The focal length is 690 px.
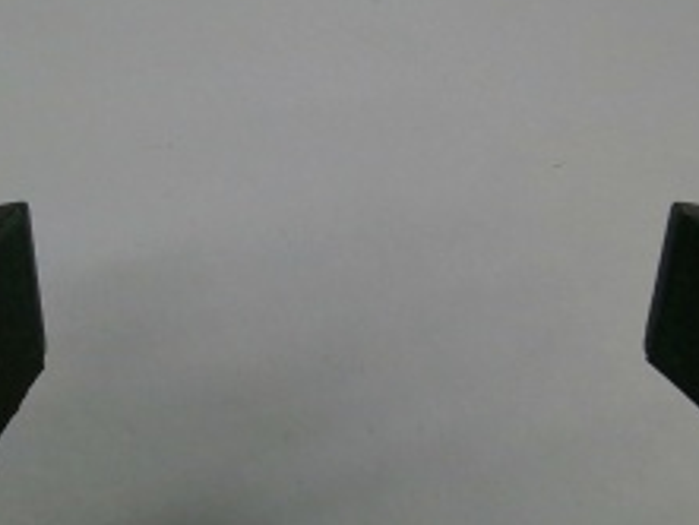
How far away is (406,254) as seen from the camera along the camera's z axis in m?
0.168

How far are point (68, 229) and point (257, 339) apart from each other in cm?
5.0

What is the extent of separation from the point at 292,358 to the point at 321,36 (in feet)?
0.338

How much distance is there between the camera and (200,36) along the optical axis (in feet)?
0.625

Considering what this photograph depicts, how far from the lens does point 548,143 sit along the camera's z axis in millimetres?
199

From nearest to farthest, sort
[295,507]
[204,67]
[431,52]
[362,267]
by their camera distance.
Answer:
[295,507], [362,267], [204,67], [431,52]

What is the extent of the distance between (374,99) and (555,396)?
0.092m

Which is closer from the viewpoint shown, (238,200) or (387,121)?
(238,200)

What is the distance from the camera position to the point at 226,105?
179 millimetres

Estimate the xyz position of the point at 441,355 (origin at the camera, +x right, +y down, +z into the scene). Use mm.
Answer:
(20, 21, 156)

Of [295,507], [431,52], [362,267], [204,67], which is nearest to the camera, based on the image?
[295,507]

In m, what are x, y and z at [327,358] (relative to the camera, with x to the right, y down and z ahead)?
(-0.005, 0.021, 0.149)

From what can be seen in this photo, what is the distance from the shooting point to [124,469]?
128 mm

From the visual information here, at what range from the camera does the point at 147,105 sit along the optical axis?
0.174 meters

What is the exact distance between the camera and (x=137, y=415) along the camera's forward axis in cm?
13.4

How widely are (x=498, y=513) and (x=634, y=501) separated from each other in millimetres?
31

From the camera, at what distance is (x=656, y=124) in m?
0.214

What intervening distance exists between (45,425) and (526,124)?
149 mm

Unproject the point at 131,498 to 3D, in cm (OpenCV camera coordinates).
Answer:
(-4.0, 4.3, 12.6)

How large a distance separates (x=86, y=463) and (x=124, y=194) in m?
0.063

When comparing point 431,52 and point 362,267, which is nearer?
point 362,267

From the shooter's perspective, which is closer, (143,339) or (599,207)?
(143,339)

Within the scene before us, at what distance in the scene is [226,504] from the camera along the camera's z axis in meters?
0.129
